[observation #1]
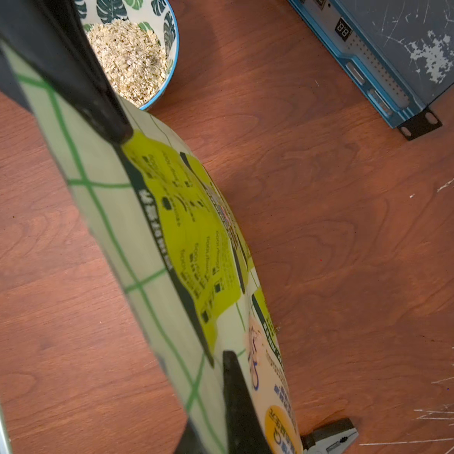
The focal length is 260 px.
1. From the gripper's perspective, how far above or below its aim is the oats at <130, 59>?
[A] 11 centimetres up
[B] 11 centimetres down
[A] 11 centimetres up
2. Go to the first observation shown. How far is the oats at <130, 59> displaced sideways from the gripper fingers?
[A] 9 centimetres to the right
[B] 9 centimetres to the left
[B] 9 centimetres to the left
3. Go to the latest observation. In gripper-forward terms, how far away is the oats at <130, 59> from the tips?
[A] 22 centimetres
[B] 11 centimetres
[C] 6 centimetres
[A] 22 centimetres
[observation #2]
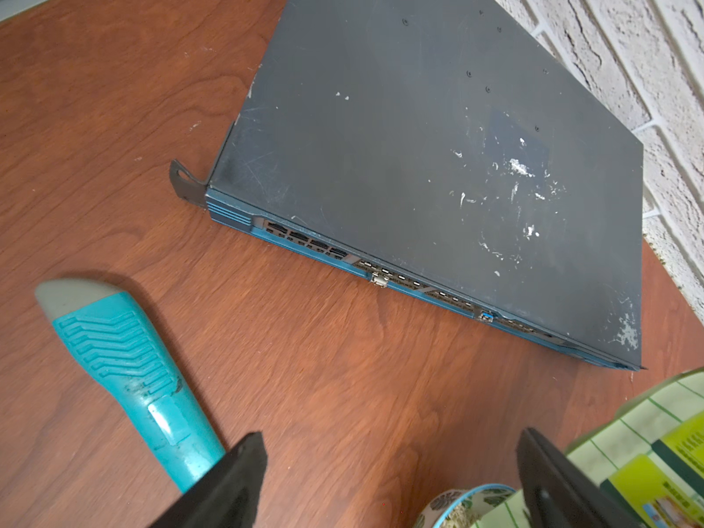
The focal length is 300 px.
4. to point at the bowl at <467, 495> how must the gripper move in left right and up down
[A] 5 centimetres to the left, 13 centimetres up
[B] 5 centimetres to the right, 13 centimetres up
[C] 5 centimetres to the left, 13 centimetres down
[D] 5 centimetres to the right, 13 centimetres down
[D] 5 centimetres to the right, 13 centimetres down
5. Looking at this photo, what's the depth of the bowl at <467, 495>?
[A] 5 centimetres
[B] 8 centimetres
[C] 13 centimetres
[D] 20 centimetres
[D] 20 centimetres
